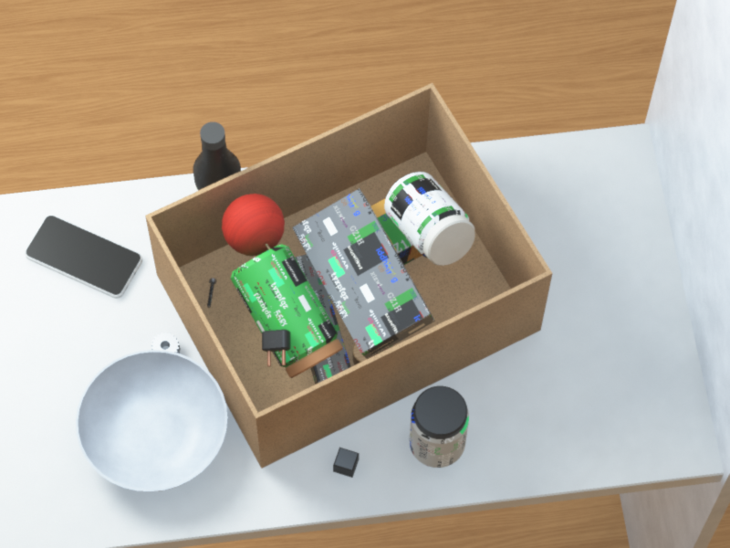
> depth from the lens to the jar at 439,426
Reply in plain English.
Roughly 2.47 m.
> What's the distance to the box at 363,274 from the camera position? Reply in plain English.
Somewhere near 2.54 m.
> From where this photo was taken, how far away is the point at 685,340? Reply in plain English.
About 2.64 m.
